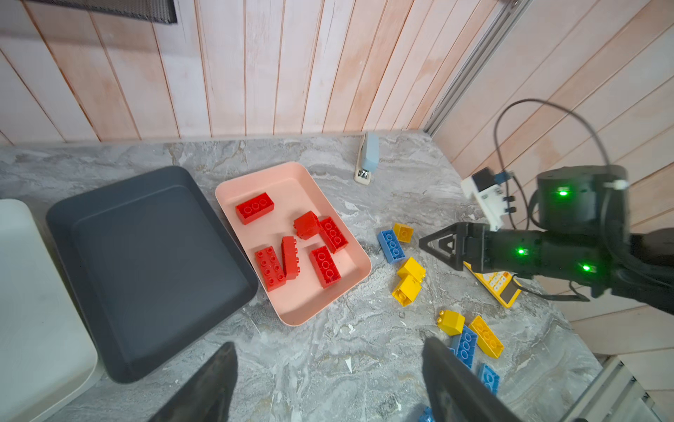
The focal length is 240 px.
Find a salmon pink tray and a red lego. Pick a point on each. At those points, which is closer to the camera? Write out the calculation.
Salmon pink tray: pixel (298, 299), depth ≈ 39.6 cm
Red lego: pixel (256, 207), depth ≈ 44.2 cm
Comparison: 39.6 < 44.2
Closer: salmon pink tray
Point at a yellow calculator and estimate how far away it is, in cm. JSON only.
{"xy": [502, 285], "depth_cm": 52.8}
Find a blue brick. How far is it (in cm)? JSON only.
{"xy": [387, 238], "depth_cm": 49.5}
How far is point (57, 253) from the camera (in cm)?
32.6
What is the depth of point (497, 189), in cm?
35.1
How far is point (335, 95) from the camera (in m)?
0.606
